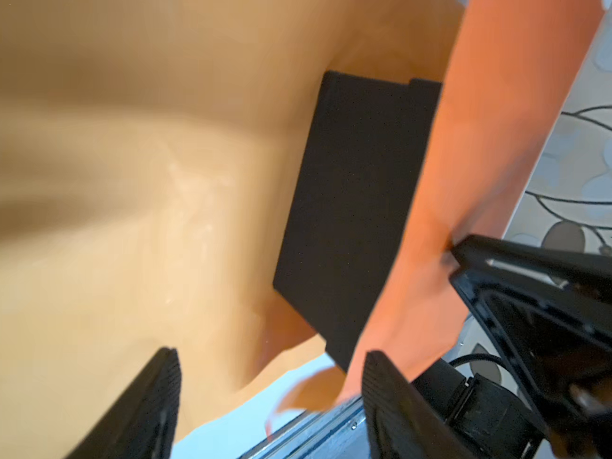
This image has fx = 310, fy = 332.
(1) My fingers vs the paper at pixel x=67, y=250: how far apart, left to right? Answer in a sentence.
Solution: The side-to-side move that centers the gripper on the paper at pixel x=67, y=250 is 74 mm to the left.
(2) remaining end effector advance to the paper at pixel x=67, y=250? Answer in a sentence.
Solution: Along the tool axis, the paper at pixel x=67, y=250 sits beyond the tool tip by 33 mm.
